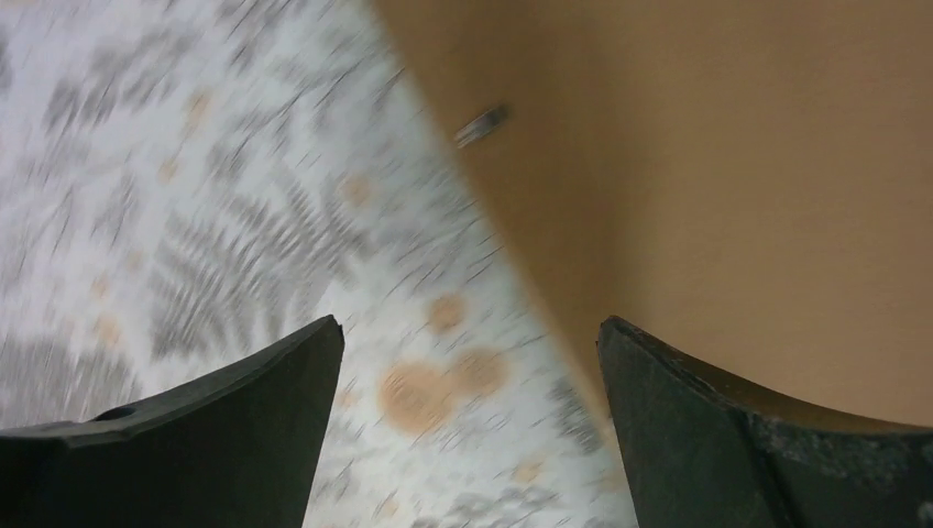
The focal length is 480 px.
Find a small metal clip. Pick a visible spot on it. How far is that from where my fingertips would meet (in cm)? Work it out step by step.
Where the fingertips would meet: at (468, 328), depth ≈ 14.9 cm
Small metal clip: at (481, 127), depth ≈ 22.0 cm
Forward = object depth - fingertip depth = 22.0 - 14.9 = 7.1 cm
Right of the fingertips ≈ 0.6 cm
Down from the fingertips ≈ -8.4 cm
Total distance = sqrt(forward^2 + right^2 + down^2) = sqrt(7.1^2 + 0.6^2 + (-8.4)^2) = 11.0 cm
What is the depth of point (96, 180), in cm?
26.6
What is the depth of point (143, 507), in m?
0.06
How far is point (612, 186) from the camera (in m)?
0.22
